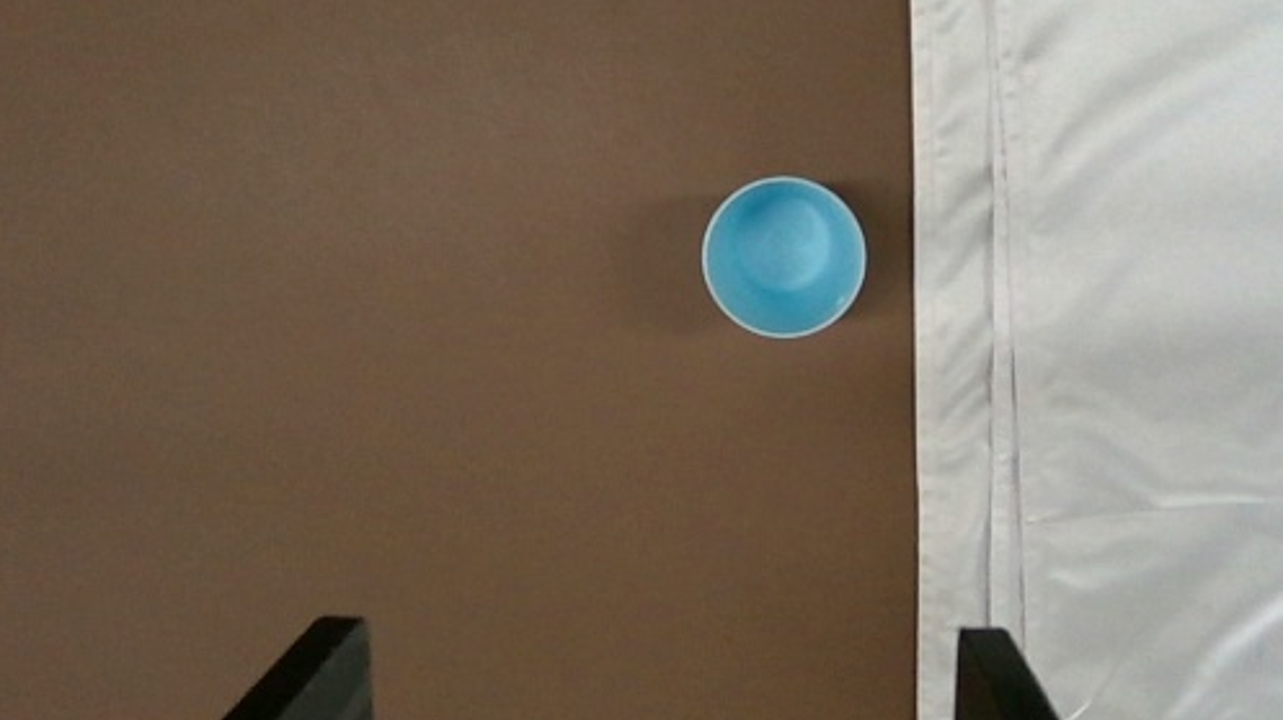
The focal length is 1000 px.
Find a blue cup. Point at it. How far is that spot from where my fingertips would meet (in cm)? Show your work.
Where the fingertips would meet: pixel (665, 673), depth ≈ 16.4 cm
Blue cup: pixel (786, 256), depth ≈ 54.3 cm
Forward = object depth − fingertip depth = 54.3 − 16.4 = 37.9 cm
Right of the fingertips ≈ 4.2 cm
Down from the fingertips ≈ -8.3 cm
Distance = √(forward² + right² + down²) = √(37.9² + 4.2² + (-8.3)²) = 39.0 cm
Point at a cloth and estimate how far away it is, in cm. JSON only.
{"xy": [1266, 310], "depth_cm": 54.2}
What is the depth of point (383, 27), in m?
0.55
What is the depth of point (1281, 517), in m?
0.56
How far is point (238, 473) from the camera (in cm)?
58.6
